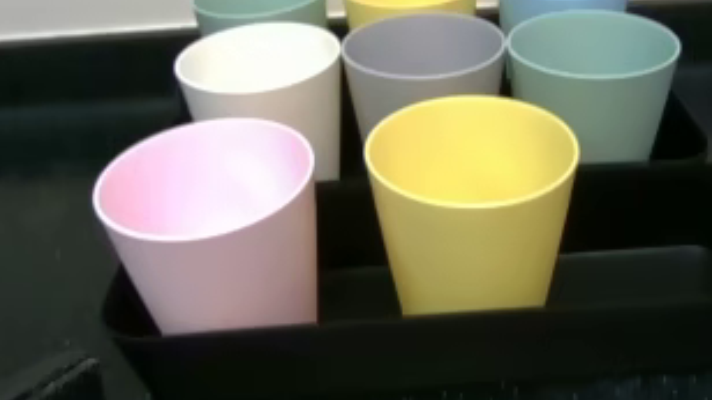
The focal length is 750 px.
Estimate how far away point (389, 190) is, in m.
0.248
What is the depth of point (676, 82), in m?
0.492
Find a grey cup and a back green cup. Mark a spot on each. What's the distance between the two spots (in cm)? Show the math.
Grey cup: at (421, 56), depth: about 37.6 cm
Back green cup: at (595, 56), depth: about 36.9 cm
Difference in the image plane: about 8.5 cm
Depth difference = 37.6 - 36.9 = 0.7 cm
Straight-line distance = sqrt(difference in the image plane^2 + depth difference^2) = sqrt(8.5^2 + 0.7^2) = 8.5 cm
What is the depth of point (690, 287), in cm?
32.8
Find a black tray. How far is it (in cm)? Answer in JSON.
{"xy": [683, 276], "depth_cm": 33.3}
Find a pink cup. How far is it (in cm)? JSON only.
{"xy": [204, 193], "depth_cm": 29.2}
